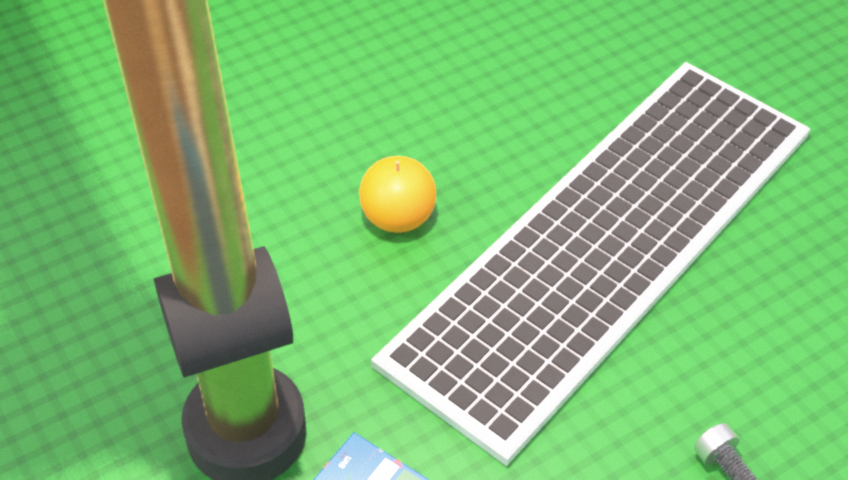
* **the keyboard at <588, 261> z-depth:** 100 centimetres
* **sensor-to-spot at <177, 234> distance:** 72 centimetres
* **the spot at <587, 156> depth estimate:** 108 centimetres
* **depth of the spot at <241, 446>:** 87 centimetres
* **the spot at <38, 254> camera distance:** 102 centimetres
